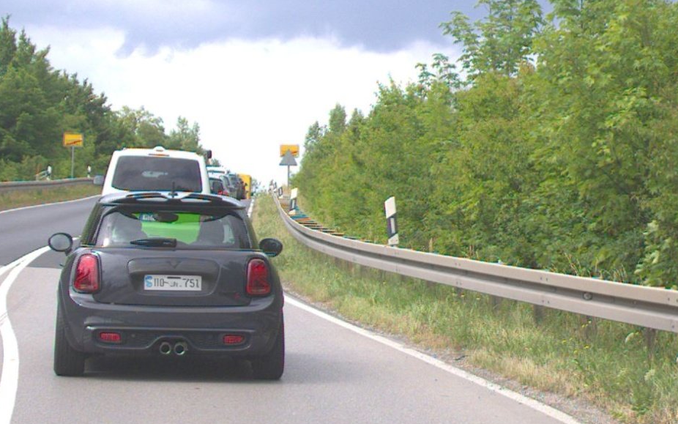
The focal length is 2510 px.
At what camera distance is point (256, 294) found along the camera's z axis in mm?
18295

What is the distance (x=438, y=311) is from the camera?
2610 centimetres

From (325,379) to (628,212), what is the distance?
8.61 metres

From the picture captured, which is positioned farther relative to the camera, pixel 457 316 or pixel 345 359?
pixel 457 316

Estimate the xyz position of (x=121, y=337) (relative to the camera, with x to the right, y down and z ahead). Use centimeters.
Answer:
(-157, 90, 1815)

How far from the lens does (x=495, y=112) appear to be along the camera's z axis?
35.0 meters

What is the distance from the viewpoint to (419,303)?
89.9 ft

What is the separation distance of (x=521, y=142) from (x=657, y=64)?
8.49 m

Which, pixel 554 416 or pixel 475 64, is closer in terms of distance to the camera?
pixel 554 416

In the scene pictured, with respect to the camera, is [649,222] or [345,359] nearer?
[345,359]

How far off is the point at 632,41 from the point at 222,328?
937cm

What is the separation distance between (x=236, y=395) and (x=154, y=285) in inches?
39.8

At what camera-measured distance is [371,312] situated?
2828 centimetres

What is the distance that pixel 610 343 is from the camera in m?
20.4

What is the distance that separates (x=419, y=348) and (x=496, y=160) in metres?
11.3

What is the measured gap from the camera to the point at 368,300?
96.3 ft

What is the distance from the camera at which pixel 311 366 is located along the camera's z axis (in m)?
20.2

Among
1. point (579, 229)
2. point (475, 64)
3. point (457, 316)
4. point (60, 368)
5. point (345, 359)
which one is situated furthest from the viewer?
point (475, 64)

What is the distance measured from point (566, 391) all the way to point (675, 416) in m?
2.40

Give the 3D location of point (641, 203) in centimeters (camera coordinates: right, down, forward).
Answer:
(315, -8, 2605)

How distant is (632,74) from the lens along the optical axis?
26183mm

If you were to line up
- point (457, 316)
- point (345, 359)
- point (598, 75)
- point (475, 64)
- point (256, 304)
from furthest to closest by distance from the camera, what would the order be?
point (475, 64) → point (598, 75) → point (457, 316) → point (345, 359) → point (256, 304)

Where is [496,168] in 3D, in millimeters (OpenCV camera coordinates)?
(2176, -596, 34558)
